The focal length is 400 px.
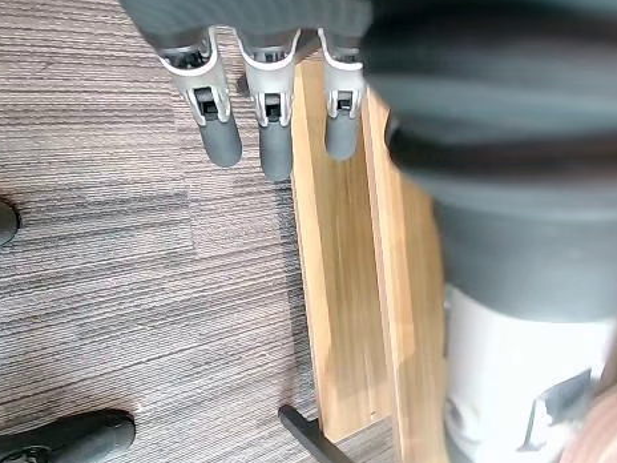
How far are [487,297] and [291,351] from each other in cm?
62.2

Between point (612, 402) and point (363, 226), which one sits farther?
point (363, 226)

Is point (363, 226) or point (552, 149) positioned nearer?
point (552, 149)

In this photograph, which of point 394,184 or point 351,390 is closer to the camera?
point 394,184

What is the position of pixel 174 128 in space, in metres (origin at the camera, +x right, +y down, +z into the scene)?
(-0.179, -0.139, 0.534)

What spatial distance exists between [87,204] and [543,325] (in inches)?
20.98

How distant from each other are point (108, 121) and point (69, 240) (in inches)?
6.05

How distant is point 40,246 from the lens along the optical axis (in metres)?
0.471

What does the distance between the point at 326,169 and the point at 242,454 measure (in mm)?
450

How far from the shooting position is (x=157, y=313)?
541mm

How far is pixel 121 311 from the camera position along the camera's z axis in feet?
1.704

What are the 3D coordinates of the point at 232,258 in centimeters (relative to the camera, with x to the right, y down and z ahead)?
(-11.2, 4.0, 58.7)

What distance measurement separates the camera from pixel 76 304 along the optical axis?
0.493 meters

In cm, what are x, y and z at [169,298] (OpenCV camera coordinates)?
(-19.0, 9.2, 54.7)

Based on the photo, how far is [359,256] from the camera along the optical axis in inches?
22.36

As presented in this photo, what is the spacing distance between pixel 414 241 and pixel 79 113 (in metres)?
0.417

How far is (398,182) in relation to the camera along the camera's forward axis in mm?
374

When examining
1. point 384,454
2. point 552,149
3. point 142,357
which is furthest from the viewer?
point 384,454

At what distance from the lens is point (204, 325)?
57.4 centimetres

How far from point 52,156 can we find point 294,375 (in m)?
0.467

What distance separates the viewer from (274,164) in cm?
17.3

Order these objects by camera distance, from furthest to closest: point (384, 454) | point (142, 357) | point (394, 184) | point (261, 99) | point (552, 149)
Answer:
point (384, 454)
point (142, 357)
point (394, 184)
point (261, 99)
point (552, 149)

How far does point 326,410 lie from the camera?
22.73 inches
